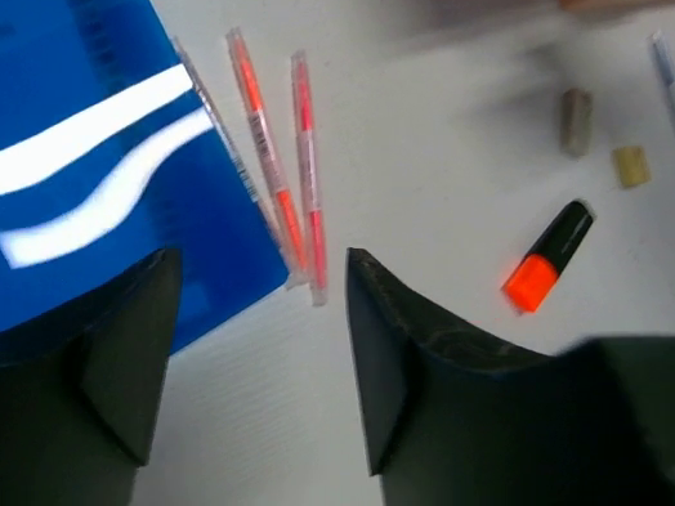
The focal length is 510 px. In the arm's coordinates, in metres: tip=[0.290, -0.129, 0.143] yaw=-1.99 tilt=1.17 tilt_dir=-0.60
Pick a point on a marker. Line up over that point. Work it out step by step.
Marker: pixel (304, 116)
Where the gripper would land: (170, 288)
Error right in the image: about 0.074 m
Error up in the image: about 0.105 m
Image right, in the arm's axes = (cos(yaw), sin(yaw)) = (cos(-1.99), sin(-1.99)) = (-0.407, -0.913)
Image up, in the arm's axes = (-sin(yaw), cos(yaw)) = (0.913, -0.407)
Move = error right * image right + error up * image up = 0.074 * (-0.407, -0.913) + 0.105 * (0.913, -0.407) = (0.066, -0.110) m
Goal = tip + move = (0.290, -0.129) + (0.066, -0.110) = (0.356, -0.239) m
Length of the move = sqrt(0.066^2 + (-0.110)^2) = 0.128 m
Lined up before the move (within 0.02 m)? 0.128 >= 0.02, so no
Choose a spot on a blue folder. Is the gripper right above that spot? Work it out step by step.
Blue folder: pixel (18, 22)
Where the gripper would land: (170, 288)
Error right in the image: about -0.084 m
Error up in the image: about 0.118 m
Image right, in the arm's axes = (cos(yaw), sin(yaw)) = (cos(-1.99), sin(-1.99)) = (-0.407, -0.913)
Image up, in the arm's axes = (-sin(yaw), cos(yaw)) = (0.913, -0.407)
Move = error right * image right + error up * image up = -0.084 * (-0.407, -0.913) + 0.118 * (0.913, -0.407) = (0.142, 0.029) m
Goal = tip + move = (0.290, -0.129) + (0.142, 0.029) = (0.432, -0.100) m
Length of the move = sqrt(0.142^2 + 0.029^2) = 0.145 m
Lined up (within 0.02 m)? 0.145 >= 0.02, so no
